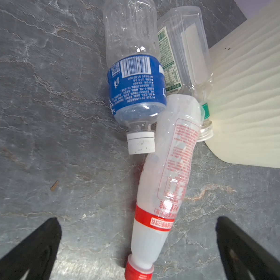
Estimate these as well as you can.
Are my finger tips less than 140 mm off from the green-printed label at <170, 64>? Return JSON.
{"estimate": false}
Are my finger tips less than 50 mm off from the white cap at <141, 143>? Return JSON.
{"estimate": false}
